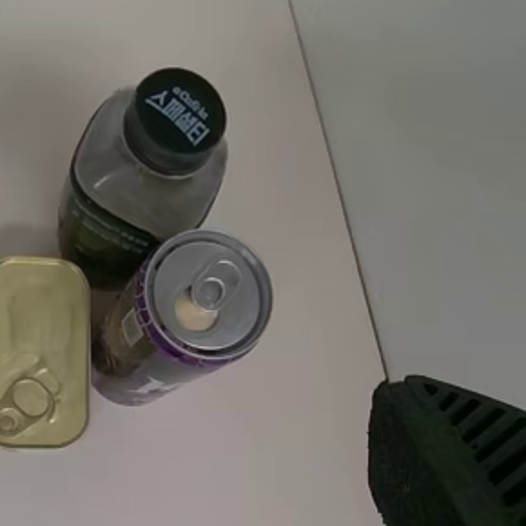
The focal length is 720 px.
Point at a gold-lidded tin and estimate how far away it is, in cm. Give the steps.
Pixel: (35, 303)
Endpoints: (34, 258), (34, 447)
Span in pixels = 447 - 258 = 189 px
Physical span ~ 9.8 cm
Distance from the camera = focal length * physical span / span in pixels = 720 * 9.8 / 189 = 37.3 cm
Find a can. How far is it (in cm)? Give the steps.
Pixel: (191, 312)
Endpoints: (133, 279), (220, 366)
Span in pixels = sqrt((220 - 133)**2 + (366 - 279)**2) = 123 px
Physical span ~ 4.9 cm
Distance from the camera = focal length * physical span / span in pixels = 720 * 4.9 / 123 = 28.7 cm
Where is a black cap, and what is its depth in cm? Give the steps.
Pixel: (175, 116)
Endpoints: (145, 164), (202, 78)
Span in pixels = sqrt((202 - 145)**2 + (164 - 78)**2) = 103 px
Physical span ~ 4.2 cm
Distance from the camera = focal length * physical span / span in pixels = 720 * 4.2 / 103 = 29.4 cm
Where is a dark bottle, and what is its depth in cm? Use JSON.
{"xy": [147, 171], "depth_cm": 29.7}
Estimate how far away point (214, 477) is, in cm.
43.0
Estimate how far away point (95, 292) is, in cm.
40.9
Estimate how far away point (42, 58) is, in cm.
45.0
